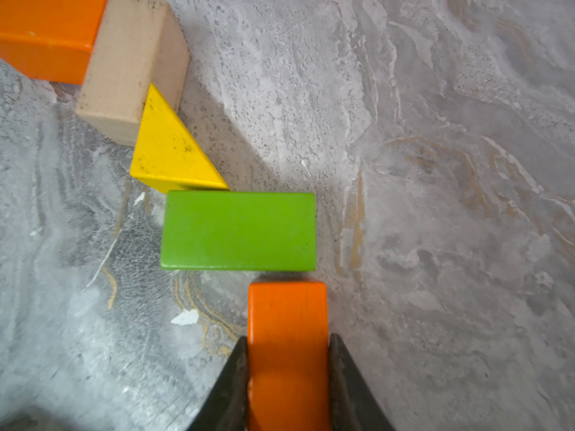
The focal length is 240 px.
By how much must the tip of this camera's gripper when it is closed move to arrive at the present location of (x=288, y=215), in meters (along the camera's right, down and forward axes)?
(-0.001, -0.049, 0.002)

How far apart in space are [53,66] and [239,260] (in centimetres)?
14.0

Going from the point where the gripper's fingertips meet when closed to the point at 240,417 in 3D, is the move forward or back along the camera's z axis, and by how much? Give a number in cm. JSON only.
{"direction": "back", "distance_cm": 1.7}

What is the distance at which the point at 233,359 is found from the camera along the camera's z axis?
80 millimetres

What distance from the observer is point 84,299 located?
0.390ft

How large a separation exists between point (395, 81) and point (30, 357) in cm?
23.0

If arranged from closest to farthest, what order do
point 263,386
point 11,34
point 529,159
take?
point 263,386 → point 11,34 → point 529,159

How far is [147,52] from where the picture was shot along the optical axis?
11.0 cm

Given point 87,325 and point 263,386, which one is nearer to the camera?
point 263,386

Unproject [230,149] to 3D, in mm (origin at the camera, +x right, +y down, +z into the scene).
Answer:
(-31, -34, 132)

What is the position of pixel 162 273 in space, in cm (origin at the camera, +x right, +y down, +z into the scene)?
(-6.2, 2.7, 12.1)

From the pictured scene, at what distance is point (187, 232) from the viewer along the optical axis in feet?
0.314

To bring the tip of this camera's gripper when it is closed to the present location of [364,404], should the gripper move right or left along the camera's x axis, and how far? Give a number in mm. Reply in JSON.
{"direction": "right", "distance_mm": 18}

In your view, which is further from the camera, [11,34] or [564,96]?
[564,96]

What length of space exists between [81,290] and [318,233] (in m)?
0.120

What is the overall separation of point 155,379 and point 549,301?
19.6 cm

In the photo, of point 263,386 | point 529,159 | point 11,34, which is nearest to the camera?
point 263,386

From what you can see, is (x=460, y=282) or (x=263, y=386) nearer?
(x=263, y=386)

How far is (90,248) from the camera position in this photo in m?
0.123

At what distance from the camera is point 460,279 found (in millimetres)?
122

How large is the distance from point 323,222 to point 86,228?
0.400 feet

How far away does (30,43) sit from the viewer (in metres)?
0.113

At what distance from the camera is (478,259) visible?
123 mm

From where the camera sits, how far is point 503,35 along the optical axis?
147 millimetres

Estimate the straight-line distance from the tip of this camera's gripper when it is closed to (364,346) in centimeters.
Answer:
4.2

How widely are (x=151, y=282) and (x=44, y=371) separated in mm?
59

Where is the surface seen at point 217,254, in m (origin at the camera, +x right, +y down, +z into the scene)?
(-0.027, 0.014, 0.095)
